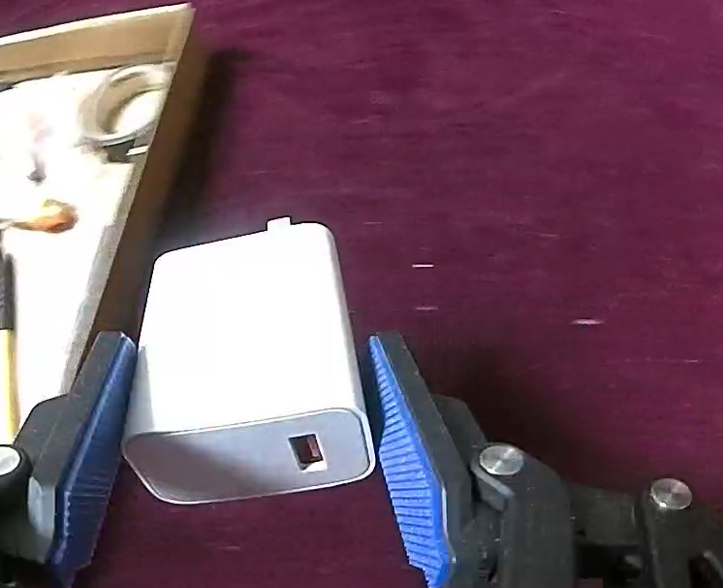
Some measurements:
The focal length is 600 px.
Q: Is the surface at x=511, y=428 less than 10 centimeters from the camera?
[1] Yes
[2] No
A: 2
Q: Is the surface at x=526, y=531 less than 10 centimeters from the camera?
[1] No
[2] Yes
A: 2
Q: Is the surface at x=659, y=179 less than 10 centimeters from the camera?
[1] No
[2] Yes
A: 1
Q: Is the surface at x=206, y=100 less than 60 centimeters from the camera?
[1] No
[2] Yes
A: 2
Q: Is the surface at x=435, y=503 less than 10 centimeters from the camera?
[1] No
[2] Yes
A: 2
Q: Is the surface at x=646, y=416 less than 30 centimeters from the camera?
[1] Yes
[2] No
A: 1
